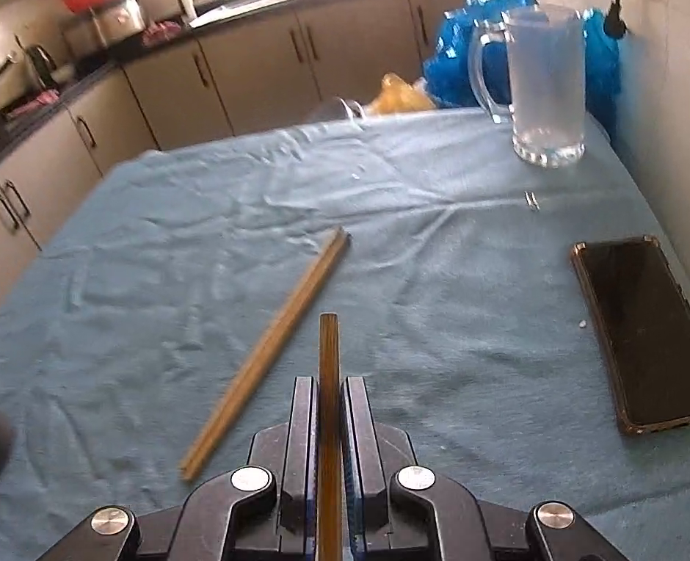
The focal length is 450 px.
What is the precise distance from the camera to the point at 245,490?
75mm

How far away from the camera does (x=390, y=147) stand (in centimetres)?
50.2

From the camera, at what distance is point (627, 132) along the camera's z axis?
1.887 feet

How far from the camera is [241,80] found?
1.47m

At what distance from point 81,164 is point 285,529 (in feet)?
5.07

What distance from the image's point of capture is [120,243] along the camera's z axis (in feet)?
1.56

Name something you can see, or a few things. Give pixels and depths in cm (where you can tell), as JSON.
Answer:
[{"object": "black phone", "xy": [649, 335], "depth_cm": 24.8}, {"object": "lighter chopstick", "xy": [328, 353]}, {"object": "glass mug", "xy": [543, 89]}]

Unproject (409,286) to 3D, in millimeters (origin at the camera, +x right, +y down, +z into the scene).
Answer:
(49, 4, 339)

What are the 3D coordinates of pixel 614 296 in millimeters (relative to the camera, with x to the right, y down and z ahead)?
(191, 12, 278)

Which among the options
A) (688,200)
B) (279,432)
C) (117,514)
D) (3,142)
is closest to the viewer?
(117,514)

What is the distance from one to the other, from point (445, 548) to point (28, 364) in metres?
0.44

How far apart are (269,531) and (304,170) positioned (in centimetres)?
46.2

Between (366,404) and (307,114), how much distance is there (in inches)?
61.88

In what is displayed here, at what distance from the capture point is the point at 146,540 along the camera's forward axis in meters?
0.06

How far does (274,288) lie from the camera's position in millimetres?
366

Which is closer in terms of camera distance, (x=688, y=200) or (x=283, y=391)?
(x=283, y=391)

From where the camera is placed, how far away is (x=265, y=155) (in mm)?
552

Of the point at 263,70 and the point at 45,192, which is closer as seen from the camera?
the point at 45,192
